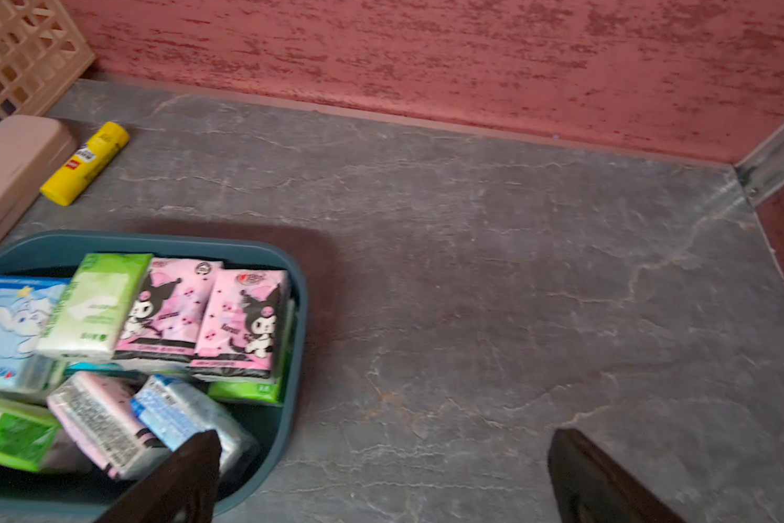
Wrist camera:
To grasp the pink pack seen at [237, 340], the gripper must open about 0.054 m.
The nearer to the camera, of the pink pack seen at [237, 340] and the yellow tube seen at [66, 184], is the pink pack.
